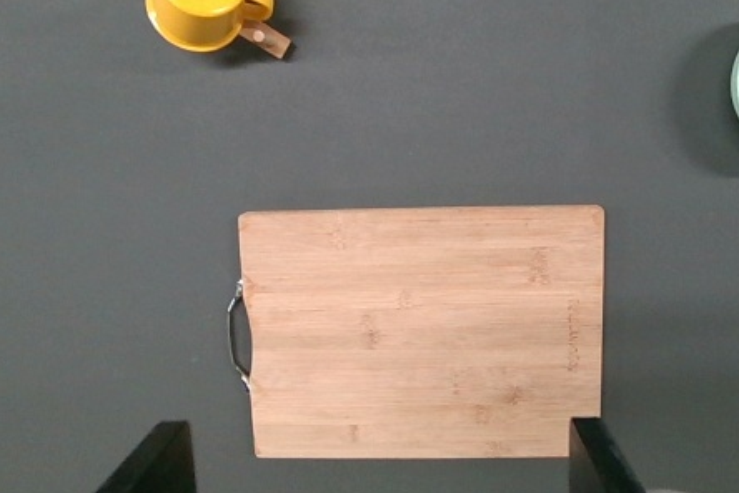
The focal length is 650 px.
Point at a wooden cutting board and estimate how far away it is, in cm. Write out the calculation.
Position in the image: (421, 333)
Opposite edges: (252, 332), (601, 332)
Span in pixels = 601 − 252 = 349 px
Physical span ≈ 32.4 cm
Distance from the camera = focal length × physical span ÷ span in pixels = 650 × 32.4 ÷ 349 = 60.3 cm
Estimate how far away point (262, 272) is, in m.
0.595
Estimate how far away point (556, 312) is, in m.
0.588
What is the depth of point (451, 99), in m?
0.576
